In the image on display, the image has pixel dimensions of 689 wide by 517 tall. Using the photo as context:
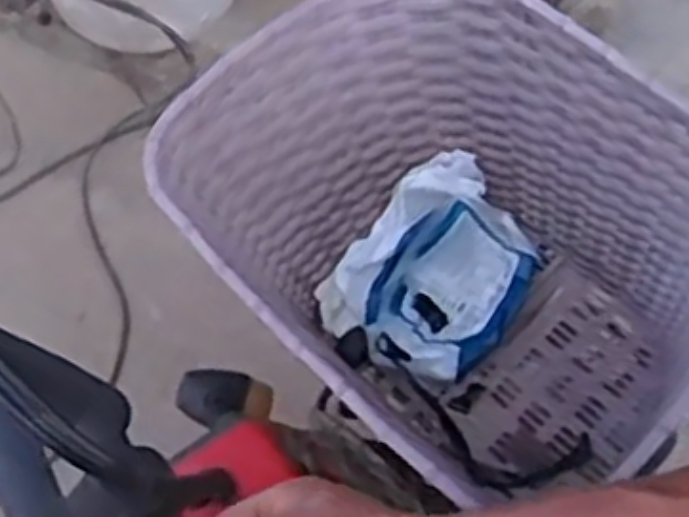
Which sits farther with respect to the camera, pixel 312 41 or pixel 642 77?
pixel 312 41

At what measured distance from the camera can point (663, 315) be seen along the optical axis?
2.832ft

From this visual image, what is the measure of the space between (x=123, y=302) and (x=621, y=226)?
2.608ft

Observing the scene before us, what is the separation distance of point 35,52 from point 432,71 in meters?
0.87

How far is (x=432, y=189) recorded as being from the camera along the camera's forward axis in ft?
2.91

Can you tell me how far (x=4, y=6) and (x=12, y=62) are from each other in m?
0.11

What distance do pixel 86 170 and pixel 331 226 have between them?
2.284 feet

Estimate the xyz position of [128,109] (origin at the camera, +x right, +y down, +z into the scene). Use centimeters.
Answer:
(-27.0, -18.7, 152.2)

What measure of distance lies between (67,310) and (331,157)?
690 millimetres

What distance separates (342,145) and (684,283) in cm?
26.0

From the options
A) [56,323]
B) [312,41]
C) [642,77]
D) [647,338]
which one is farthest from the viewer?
[56,323]

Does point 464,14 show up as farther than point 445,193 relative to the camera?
No

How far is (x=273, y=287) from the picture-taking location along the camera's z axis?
87.4 centimetres

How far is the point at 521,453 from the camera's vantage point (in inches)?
33.74

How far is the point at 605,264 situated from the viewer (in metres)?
0.87

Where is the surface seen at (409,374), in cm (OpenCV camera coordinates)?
(4.8, 8.5, 87.1)

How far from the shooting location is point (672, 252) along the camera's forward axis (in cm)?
79.9

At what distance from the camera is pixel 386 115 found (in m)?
0.85

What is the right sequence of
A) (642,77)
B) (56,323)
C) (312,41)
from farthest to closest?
(56,323)
(312,41)
(642,77)

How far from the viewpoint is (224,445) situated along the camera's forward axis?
2.453 ft

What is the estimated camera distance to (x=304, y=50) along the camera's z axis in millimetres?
760

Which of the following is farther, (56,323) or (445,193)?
(56,323)

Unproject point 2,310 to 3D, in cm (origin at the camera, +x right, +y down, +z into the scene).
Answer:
(-40.2, 6.1, 143.6)
